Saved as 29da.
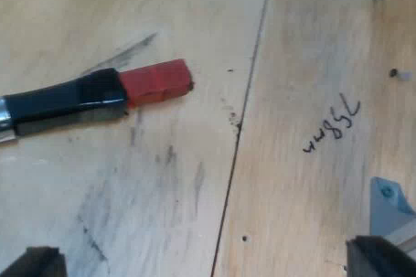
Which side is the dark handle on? Left.
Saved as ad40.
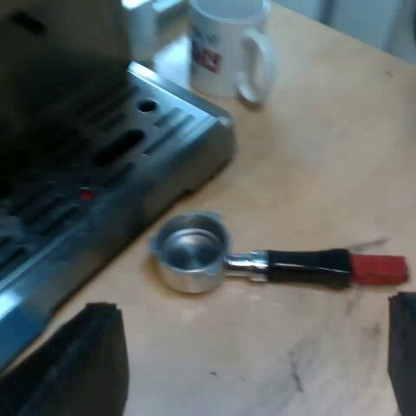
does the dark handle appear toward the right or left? Right.
